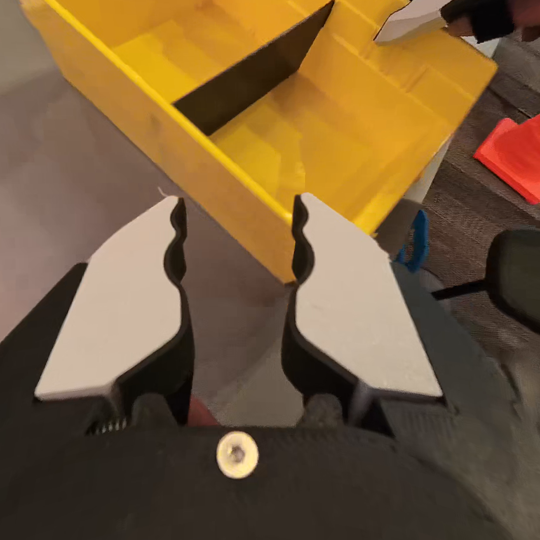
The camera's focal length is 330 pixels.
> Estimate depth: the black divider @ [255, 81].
25.8 centimeters
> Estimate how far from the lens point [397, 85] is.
28.2 centimeters
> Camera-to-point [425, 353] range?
7.4 centimeters
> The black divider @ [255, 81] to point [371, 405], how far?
26.6 centimeters
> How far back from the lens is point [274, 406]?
23.8 centimeters
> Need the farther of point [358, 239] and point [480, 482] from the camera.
point [358, 239]
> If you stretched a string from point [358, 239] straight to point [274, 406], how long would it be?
17.0 centimeters
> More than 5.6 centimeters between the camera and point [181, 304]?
yes
